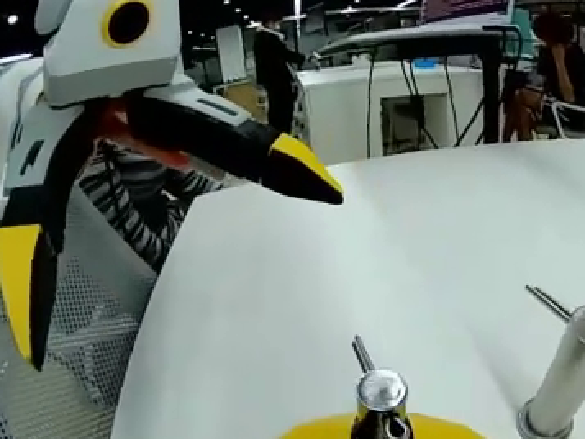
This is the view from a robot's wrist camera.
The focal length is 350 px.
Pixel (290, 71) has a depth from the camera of 331.7 cm.
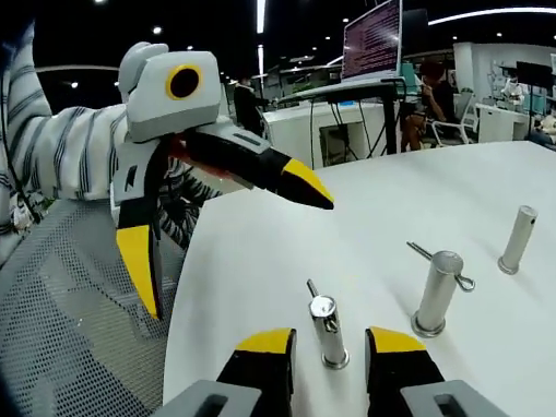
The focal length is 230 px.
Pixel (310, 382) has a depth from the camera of 11.7 cm.
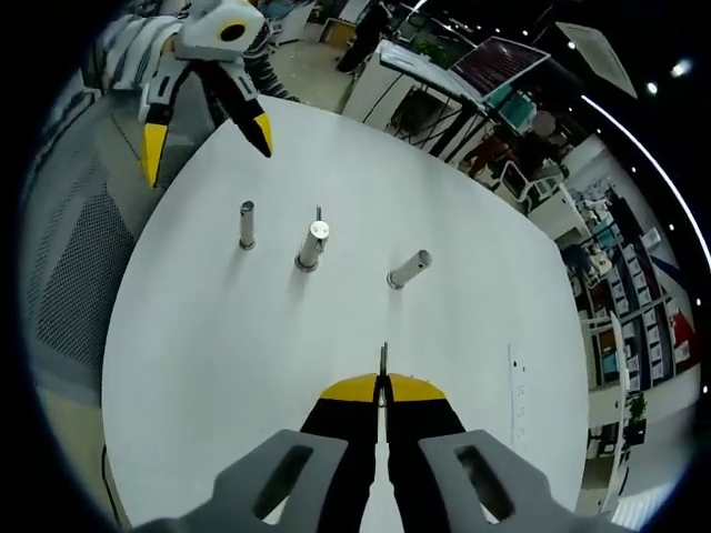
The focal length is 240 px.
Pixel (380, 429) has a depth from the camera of 20.9 cm.
